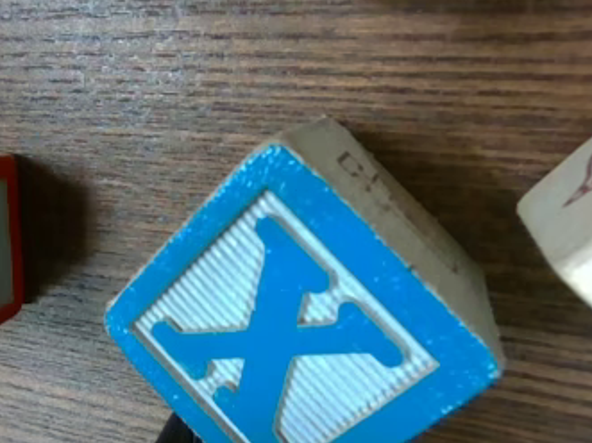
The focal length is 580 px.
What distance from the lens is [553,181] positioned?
2.86 inches

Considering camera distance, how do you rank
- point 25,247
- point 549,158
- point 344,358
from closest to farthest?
point 344,358, point 549,158, point 25,247

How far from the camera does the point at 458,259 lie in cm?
7.4

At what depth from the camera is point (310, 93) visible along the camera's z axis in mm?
82

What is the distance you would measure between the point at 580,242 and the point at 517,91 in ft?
0.099

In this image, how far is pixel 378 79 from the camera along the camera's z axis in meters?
0.080

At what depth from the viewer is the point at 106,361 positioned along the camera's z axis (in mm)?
100

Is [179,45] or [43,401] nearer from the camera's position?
[179,45]

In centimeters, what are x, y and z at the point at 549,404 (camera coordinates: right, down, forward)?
(3.4, 2.5, 8.5)

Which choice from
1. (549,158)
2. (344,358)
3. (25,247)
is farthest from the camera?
(25,247)

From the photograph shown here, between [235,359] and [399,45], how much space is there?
0.150 ft

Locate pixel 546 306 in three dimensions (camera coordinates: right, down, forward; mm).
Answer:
(32, 11, 82)

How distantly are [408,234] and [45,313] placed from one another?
0.070 metres

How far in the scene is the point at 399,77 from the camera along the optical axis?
7.9 cm

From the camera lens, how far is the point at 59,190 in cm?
9.4

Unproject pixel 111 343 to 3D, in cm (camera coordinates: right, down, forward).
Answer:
(-3.3, 2.2, 9.9)

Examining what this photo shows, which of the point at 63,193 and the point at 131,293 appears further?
the point at 63,193

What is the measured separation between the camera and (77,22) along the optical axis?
8.7 centimetres

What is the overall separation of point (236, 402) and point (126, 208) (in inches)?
1.71

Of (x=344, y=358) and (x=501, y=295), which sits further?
(x=501, y=295)

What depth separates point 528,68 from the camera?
76 millimetres

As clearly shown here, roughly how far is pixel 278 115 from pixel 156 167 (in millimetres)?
21
